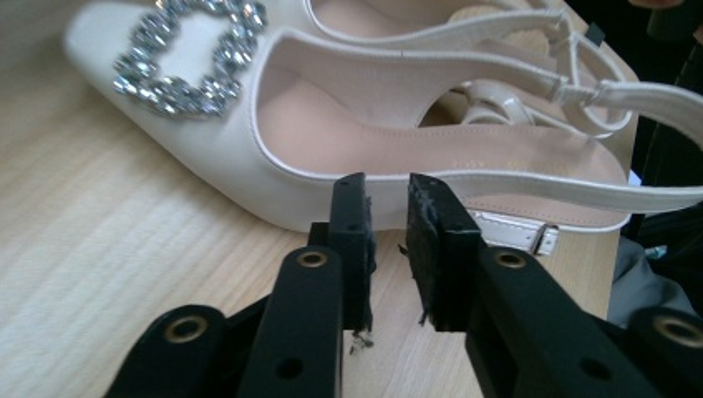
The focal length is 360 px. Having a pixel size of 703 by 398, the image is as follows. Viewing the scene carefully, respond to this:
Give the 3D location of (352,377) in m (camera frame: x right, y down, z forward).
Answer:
(0.000, 0.074, 0.149)

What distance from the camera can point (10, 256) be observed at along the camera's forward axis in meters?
0.118

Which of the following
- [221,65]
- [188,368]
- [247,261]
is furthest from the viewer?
[247,261]

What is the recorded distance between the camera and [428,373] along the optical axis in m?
0.164

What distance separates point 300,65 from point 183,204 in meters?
0.078

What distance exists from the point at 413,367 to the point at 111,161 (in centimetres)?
15.4

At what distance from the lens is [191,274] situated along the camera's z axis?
0.453 feet

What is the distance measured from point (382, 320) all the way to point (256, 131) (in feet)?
0.327

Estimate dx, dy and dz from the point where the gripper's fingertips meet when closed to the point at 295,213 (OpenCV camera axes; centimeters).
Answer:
(-3.1, 0.3, 2.5)

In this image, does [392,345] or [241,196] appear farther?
[392,345]

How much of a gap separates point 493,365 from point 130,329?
119 millimetres

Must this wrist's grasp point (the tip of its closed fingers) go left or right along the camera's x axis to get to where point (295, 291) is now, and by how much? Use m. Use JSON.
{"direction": "left", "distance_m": 0.020}

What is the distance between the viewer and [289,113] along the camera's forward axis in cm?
15.8

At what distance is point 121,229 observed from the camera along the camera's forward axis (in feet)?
0.439

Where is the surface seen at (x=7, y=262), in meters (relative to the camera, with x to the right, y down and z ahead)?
(-0.112, 0.021, 0.117)

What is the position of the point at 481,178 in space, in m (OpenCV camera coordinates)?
(0.043, -0.007, 0.119)

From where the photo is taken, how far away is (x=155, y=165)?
147mm

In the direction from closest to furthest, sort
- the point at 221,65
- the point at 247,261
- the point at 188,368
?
the point at 188,368, the point at 221,65, the point at 247,261

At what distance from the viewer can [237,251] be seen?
0.148 metres

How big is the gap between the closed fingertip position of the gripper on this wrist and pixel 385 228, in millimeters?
26

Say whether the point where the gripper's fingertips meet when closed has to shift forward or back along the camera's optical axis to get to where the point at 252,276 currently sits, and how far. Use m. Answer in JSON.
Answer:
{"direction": "forward", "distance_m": 0.036}

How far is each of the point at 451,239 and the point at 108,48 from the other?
0.433 feet

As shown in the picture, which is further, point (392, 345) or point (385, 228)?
point (392, 345)

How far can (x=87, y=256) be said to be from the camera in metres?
0.126

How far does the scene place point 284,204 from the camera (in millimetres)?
132

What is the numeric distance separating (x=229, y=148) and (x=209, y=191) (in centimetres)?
3.5

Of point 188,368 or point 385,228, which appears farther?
point 385,228
